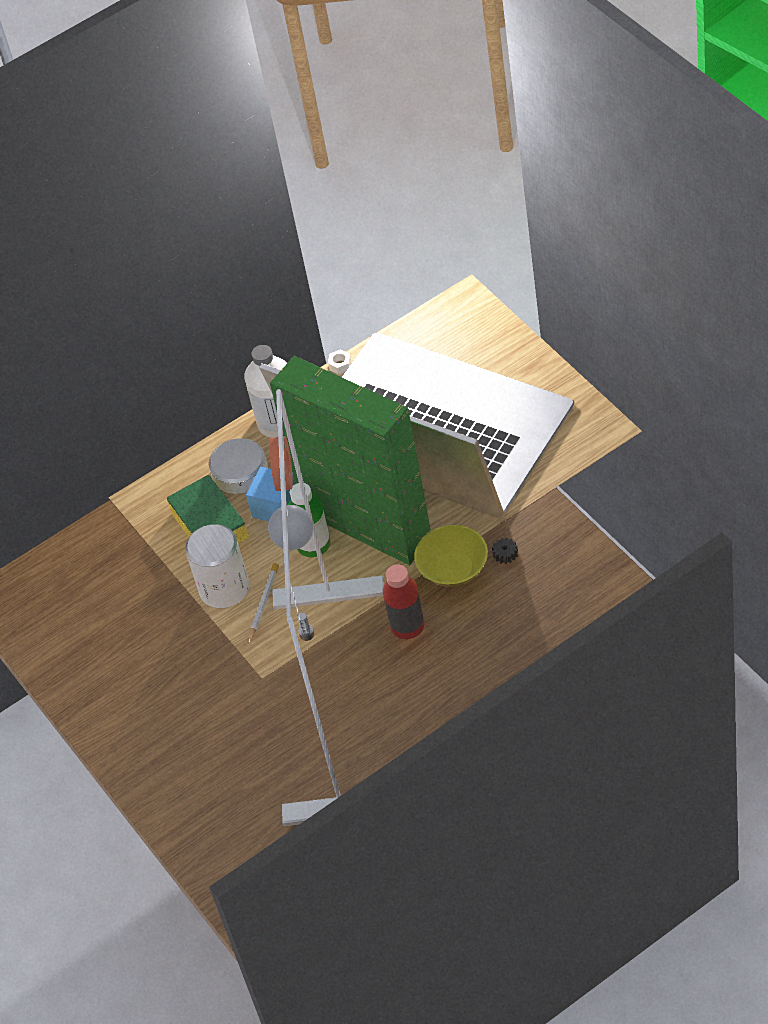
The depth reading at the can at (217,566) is 332 cm.
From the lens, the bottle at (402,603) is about 327 cm away.
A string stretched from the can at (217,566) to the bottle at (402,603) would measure 27 cm.
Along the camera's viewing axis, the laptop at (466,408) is 356 cm out.
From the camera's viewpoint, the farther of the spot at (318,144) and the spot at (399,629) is the spot at (318,144).
